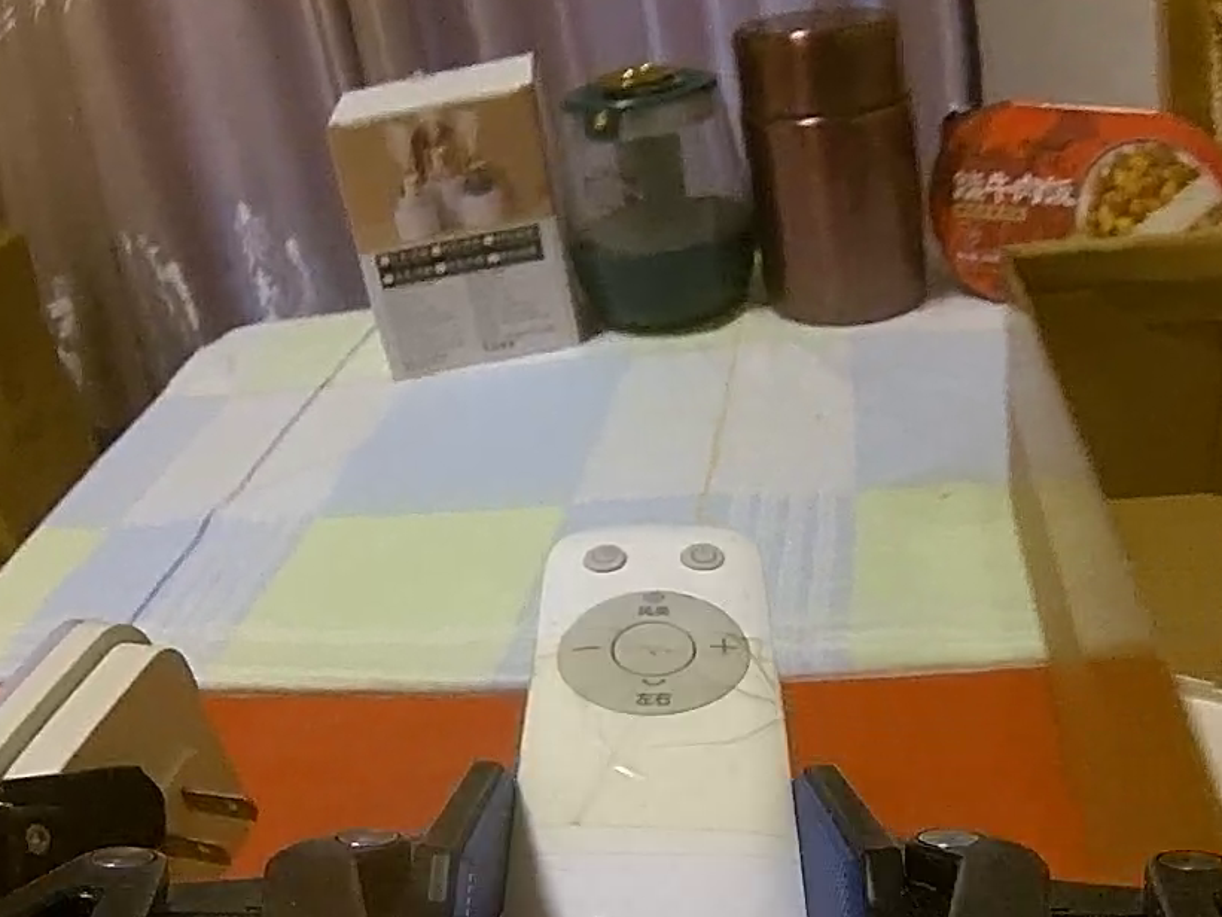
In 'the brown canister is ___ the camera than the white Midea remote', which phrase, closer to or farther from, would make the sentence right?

farther from

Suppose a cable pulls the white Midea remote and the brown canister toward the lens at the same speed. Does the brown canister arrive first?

no

